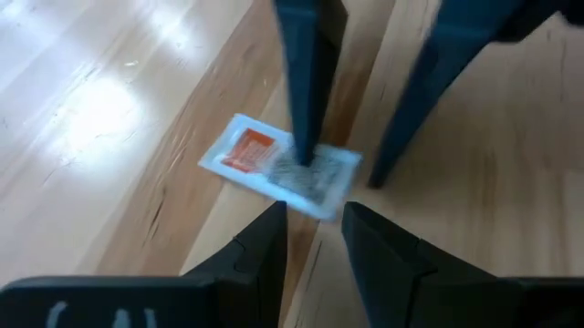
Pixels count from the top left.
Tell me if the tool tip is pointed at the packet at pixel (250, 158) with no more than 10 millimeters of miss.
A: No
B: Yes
A
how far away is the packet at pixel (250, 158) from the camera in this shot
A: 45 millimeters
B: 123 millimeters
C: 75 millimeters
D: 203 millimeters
B
